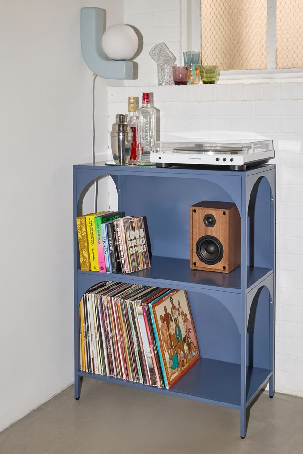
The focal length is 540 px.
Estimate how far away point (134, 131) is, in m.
2.56
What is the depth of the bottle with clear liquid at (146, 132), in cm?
262.7
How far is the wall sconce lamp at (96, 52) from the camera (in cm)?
255.9
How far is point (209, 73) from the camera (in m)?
2.63
